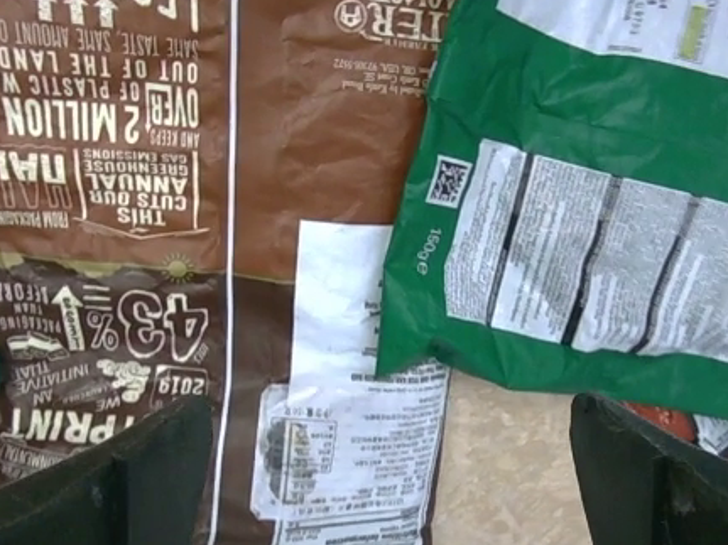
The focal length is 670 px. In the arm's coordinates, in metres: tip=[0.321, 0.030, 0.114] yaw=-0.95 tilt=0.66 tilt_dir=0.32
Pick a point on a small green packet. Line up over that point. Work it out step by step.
Small green packet: at (662, 199)
Going straight down, the gripper lands at: (340, 321)
Gap right in the image: about 0.105 m
Gap up in the image: about 0.040 m
Image right, in the arm's axes = (cos(yaw), sin(yaw)) = (cos(-0.95), sin(-0.95)) = (0.582, -0.813)
Image up, in the arm's axes = (-sin(yaw), cos(yaw)) = (0.813, 0.582)
Move = gap right * image right + gap up * image up = 0.105 * (0.582, -0.813) + 0.040 * (0.813, 0.582) = (0.094, -0.062) m
Goal = tip + move = (0.321, 0.030) + (0.094, -0.062) = (0.415, -0.032) m
Length of the move = sqrt(0.094^2 + (-0.062)^2) = 0.113 m
Already lined up (within 0.02 m)? 0.113 >= 0.02, so no
